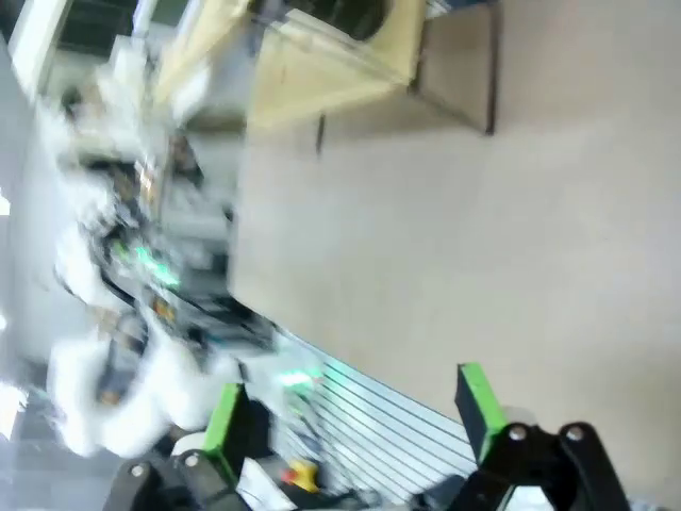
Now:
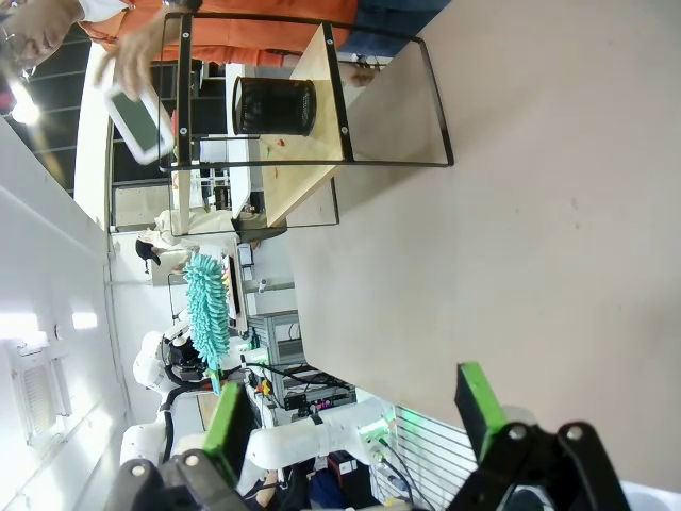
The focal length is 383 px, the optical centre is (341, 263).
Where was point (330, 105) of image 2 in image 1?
[410, 24]
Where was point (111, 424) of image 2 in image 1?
[3, 322]
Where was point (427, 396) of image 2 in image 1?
[390, 361]
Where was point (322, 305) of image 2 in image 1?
[274, 239]
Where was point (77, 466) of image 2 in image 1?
out of view
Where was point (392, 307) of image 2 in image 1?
[369, 259]
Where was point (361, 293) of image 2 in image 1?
[331, 236]
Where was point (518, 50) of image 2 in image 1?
[604, 55]
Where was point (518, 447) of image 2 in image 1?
on the gripper
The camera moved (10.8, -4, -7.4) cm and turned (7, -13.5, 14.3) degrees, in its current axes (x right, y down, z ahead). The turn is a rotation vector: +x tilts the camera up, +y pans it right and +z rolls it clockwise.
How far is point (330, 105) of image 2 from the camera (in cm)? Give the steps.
Same point in image 1: (410, 24)
Lens distortion: too large to triangulate
Estimated depth ≈ 43.7 cm
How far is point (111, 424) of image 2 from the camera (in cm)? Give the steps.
Same point in image 1: (3, 322)
Lens distortion: too large to triangulate
Estimated depth ≈ 422.3 cm
